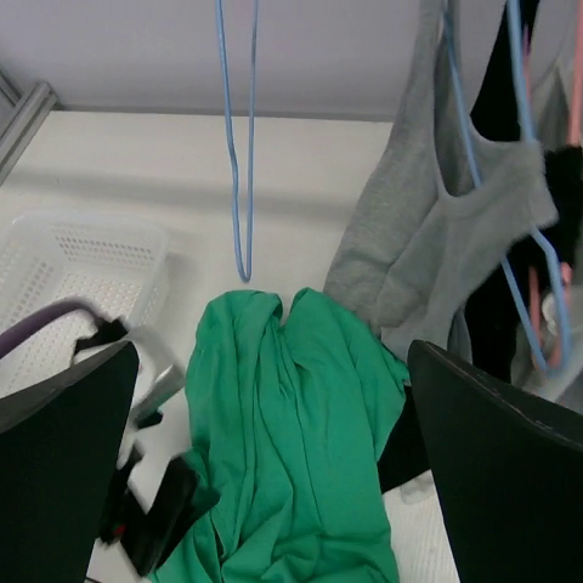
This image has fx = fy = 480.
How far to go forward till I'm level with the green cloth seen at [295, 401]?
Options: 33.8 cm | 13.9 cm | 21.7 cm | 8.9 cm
13.9 cm
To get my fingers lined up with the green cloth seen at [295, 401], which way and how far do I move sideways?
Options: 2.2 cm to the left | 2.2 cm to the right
2.2 cm to the right
